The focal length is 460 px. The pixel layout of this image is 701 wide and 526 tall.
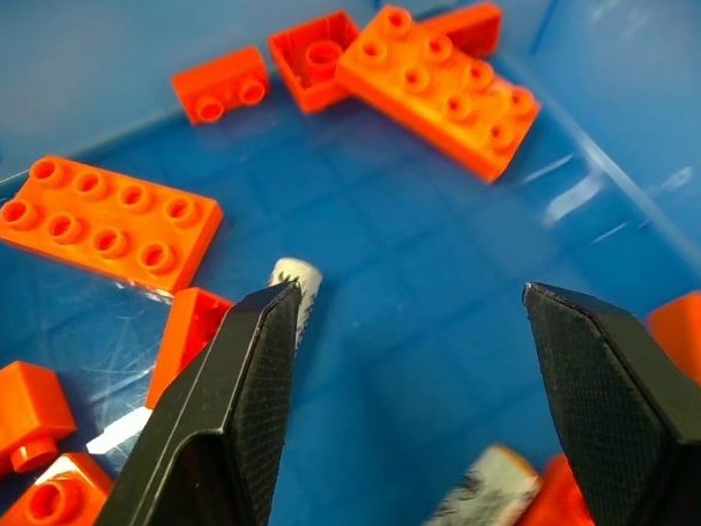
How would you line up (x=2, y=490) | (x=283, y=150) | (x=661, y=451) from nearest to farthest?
(x=661, y=451)
(x=2, y=490)
(x=283, y=150)

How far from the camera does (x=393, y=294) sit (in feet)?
0.475

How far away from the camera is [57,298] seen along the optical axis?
14.0 cm

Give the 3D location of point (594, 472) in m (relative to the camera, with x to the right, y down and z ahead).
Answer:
(0.040, 0.034, 0.074)

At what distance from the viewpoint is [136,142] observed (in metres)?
0.165

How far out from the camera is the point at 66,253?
0.135 meters

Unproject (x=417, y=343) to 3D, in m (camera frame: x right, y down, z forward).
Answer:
(0.020, 0.024, 0.138)

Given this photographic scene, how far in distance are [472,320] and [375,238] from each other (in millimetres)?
41

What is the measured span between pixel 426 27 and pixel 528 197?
0.236 ft

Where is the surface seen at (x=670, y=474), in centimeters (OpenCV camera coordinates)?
(4.1, 2.7, 5.9)

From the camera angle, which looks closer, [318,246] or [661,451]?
[661,451]

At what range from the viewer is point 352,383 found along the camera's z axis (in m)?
0.133

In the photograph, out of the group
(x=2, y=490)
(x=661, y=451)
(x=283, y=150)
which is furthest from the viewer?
(x=283, y=150)

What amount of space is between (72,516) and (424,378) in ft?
0.312

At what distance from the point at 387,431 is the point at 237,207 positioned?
87 millimetres

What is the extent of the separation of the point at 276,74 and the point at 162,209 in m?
0.073

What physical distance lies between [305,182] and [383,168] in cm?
2.9

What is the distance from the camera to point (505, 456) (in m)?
0.118

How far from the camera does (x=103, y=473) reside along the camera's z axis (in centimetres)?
11.7

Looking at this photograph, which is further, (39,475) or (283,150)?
(283,150)

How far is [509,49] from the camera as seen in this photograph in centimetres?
18.0

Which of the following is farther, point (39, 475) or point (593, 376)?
point (39, 475)

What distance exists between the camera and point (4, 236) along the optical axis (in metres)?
0.136
